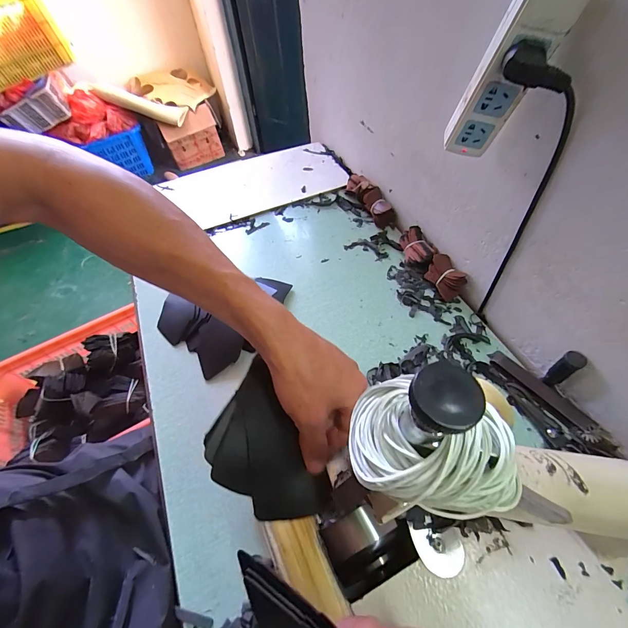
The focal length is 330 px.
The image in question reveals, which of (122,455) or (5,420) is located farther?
(5,420)

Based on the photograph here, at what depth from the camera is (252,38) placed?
76.11 inches

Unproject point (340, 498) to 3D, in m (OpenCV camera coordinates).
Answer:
(0.023, 0.156, 0.276)

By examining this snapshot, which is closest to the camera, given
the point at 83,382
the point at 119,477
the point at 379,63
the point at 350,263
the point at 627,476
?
the point at 627,476

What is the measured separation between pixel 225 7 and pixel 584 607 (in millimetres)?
2660

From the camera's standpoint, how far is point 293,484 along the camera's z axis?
27.7cm

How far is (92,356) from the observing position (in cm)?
115.6

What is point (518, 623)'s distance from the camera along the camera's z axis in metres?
0.233

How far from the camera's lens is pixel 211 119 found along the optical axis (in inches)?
83.24

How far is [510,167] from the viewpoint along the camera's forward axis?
0.424 m

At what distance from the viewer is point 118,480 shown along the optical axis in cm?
42.1

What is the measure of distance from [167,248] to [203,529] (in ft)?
1.134

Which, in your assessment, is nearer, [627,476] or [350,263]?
[627,476]

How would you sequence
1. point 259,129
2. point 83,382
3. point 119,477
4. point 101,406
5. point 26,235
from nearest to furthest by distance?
point 119,477
point 101,406
point 83,382
point 26,235
point 259,129

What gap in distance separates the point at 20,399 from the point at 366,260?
1.259 m

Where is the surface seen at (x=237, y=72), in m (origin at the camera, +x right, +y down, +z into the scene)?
(-0.496, -1.563, 2.115)

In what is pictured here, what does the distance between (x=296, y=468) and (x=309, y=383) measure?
0.085 meters

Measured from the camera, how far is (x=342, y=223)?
738 mm

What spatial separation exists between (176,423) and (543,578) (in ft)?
1.443

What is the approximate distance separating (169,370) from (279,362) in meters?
0.349

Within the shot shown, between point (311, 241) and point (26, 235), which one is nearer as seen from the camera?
point (311, 241)

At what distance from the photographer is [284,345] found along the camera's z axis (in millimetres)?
250

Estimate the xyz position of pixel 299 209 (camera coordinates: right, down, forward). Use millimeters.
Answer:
(-33, -243, 763)
